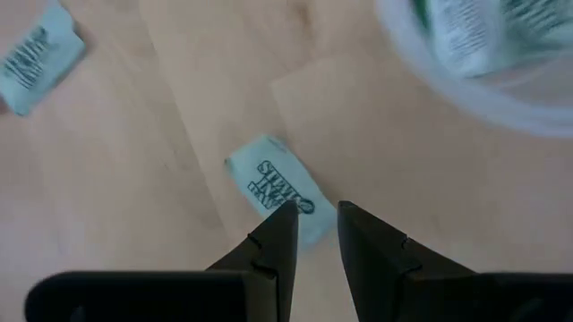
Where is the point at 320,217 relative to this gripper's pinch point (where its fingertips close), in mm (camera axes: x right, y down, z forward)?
(4, 7, 24)

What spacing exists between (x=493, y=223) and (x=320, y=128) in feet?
0.273

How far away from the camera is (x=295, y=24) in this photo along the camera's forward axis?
0.128 m

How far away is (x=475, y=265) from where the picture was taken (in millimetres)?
123

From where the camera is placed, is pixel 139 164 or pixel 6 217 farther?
pixel 6 217

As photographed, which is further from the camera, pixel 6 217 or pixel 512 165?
pixel 6 217

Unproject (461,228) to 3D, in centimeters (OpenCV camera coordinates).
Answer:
(7.4, 2.8, 12.3)

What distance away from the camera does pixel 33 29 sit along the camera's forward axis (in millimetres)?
154

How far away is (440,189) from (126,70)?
0.161 meters

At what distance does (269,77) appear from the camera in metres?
0.133

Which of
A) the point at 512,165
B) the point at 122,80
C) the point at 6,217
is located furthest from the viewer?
the point at 6,217

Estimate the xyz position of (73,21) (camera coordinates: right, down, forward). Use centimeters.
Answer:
(-11.2, -7.4, 14.9)

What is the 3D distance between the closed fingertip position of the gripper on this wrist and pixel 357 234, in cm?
2.9

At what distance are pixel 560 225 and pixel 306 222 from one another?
10.3cm

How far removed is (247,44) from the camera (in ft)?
0.436

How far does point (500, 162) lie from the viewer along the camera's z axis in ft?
0.386

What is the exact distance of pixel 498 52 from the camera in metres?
0.107

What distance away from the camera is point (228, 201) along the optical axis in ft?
0.469

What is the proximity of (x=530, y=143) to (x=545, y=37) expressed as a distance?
40 millimetres

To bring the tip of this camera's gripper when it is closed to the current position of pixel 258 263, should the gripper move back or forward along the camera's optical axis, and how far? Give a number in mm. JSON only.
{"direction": "back", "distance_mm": 48}

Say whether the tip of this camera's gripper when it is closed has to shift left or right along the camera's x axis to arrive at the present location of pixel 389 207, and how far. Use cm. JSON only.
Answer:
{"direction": "right", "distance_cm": 3.4}

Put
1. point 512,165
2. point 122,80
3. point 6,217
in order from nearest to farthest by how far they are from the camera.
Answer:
1. point 512,165
2. point 122,80
3. point 6,217

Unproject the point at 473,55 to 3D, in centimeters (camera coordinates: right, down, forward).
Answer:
(7.0, -4.1, 10.9)

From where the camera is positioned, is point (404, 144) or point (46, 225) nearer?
point (404, 144)

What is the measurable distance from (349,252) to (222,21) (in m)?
0.115

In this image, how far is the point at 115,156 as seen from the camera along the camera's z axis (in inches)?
6.01

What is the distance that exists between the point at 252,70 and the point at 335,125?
0.151 ft
